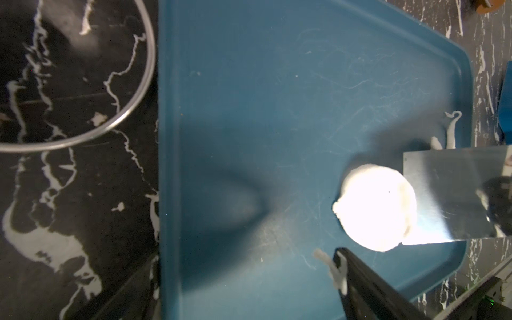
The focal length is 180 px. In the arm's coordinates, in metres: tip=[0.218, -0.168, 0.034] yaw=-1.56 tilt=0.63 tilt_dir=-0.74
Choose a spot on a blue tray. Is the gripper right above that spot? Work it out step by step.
Blue tray: pixel (303, 89)
Where the gripper would land: (237, 241)
Offset right in the picture ≈ 0.051 m
Offset up in the picture ≈ 0.095 m
Picture right, in the arm's axes = (cos(yaw), sin(yaw)) = (cos(-1.56), sin(-1.56)) = (0.011, -1.000)
Picture up, in the arm's axes = (-sin(yaw), cos(yaw)) = (1.000, 0.011)
Move = offset right × picture right + offset up × picture up = 0.051 × (0.011, -1.000) + 0.095 × (1.000, 0.011) = (0.096, -0.050) m
New position = tip + move = (0.218, -0.168) + (0.096, -0.050) = (0.314, -0.218) m
Length of the move = √(0.096² + (-0.050)²) = 0.108 m
Lined up (within 0.02 m)? 0.108 ≥ 0.02, so no
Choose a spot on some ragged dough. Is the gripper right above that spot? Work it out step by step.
Ragged dough: pixel (374, 208)
Where the gripper would land: (237, 241)
Offset right in the picture ≈ 0.116 m
Offset up in the picture ≈ 0.008 m
Picture right, in the arm's axes = (cos(yaw), sin(yaw)) = (cos(-1.56), sin(-1.56)) = (0.011, -1.000)
Picture up, in the arm's axes = (-sin(yaw), cos(yaw)) = (1.000, 0.011)
Move = offset right × picture right + offset up × picture up = 0.116 × (0.011, -1.000) + 0.008 × (1.000, 0.011) = (0.009, -0.116) m
New position = tip + move = (0.218, -0.168) + (0.009, -0.116) = (0.227, -0.284) m
Length of the move = √(0.009² + (-0.116)²) = 0.116 m
Lined up (within 0.02 m)? 0.116 ≥ 0.02, so no
